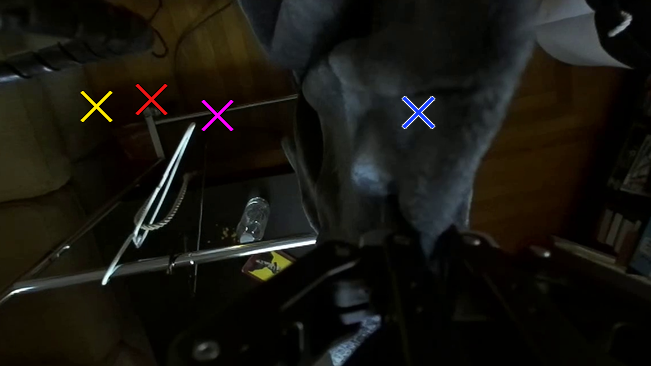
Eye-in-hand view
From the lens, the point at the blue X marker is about 14 cm away.
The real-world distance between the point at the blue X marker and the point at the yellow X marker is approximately 149 cm.
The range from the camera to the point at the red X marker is 141 cm.
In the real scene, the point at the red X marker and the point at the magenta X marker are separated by 22 cm, point to point.
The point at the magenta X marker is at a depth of 144 cm.
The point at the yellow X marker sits 139 cm from the camera.
